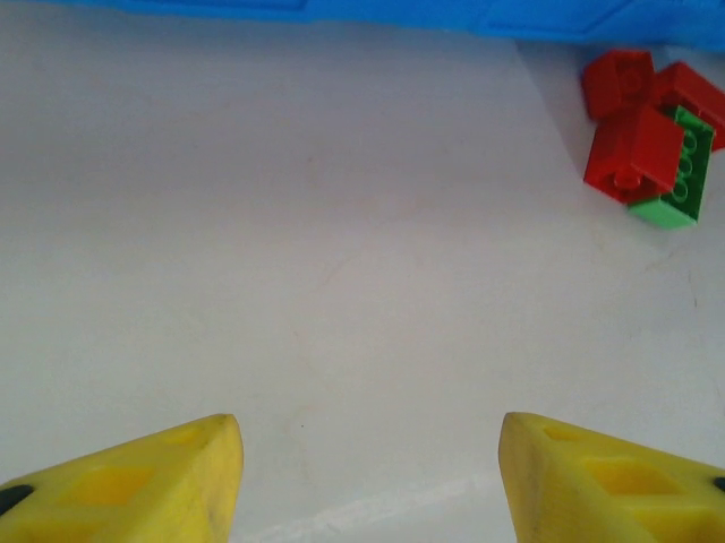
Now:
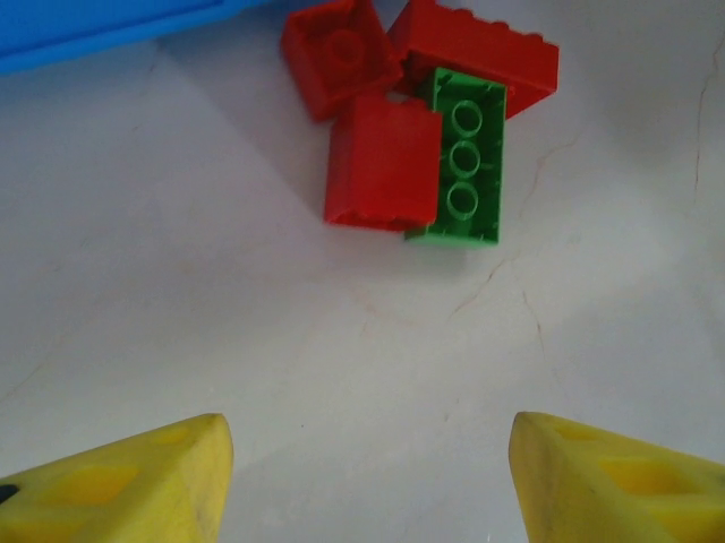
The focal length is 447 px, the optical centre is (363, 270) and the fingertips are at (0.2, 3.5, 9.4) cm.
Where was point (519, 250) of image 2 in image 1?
[689, 244]
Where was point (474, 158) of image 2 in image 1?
[688, 167]
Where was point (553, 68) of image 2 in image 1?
out of view
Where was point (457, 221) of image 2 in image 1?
[673, 200]
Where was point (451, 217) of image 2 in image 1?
[671, 196]
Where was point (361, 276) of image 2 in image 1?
[597, 223]
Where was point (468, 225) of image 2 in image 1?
[679, 205]
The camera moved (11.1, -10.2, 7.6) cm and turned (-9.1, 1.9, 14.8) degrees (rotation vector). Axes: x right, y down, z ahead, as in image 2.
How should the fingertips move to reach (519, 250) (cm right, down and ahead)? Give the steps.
Same point in image 1: (689, 244)
Lens distortion: small
With the camera's turn undone = (689, 244) rotated by (9.1, -1.9, -14.8) degrees = (652, 91)
Shift in y = 91 - 250 = -159 px
Pixels from centre = 91 - 270 = -179 px
Depth = (focal length · move down - pixels from centre · move ahead) / shift = (447 · (-10.2) - (-179) · 7.6) / (-159) = (-4559.4 - (-1360.4)) / (-159) = -3199 / (-159) = 20.1 cm
Right of the camera = (x - centre x) · depth / focal length = (519 - 363) · 20.1 / 447 = 7.0 cm
Down from the camera = (y - centre y) · depth / focal length = (250 - 270) · 20.1 / 447 = -0.9 cm
Offset = (right, down, depth) - fingertips = (7.0, -0.9, 20.1) - (0.2, 3.5, 9.4) = (6.8, -4.4, 10.7) cm
Between the fingers? no
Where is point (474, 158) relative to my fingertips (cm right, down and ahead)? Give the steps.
Same point in image 1: (688, 167)
Lens distortion: small
With the camera's turn undone = (688, 167) rotated by (9.1, -1.9, -14.8) degrees = (639, 9)
Shift in x = 639 - 474 = 165 px
Pixels from centre = 639 - 363 = 276 px
Depth = (focal length · move right - pixels from centre · move ahead) / shift = (447 · 11.1 - 276 · 7.6) / 165 = (4961.7 - 2097.6) / 165 = 2864.1 / 165 = 17.4 cm
Right of the camera = (x - centre x) · depth / focal length = (474 - 363) · 17.4 / 447 = 4.3 cm
Down from the camera = (y - centre y) · depth / focal length = (158 - 270) · 17.4 / 447 = -4.4 cm
Offset = (right, down, depth) - fingertips = (4.3, -4.4, 17.4) - (0.2, 3.5, 9.4) = (4.1, -7.9, 8.0) cm
Between the fingers? no
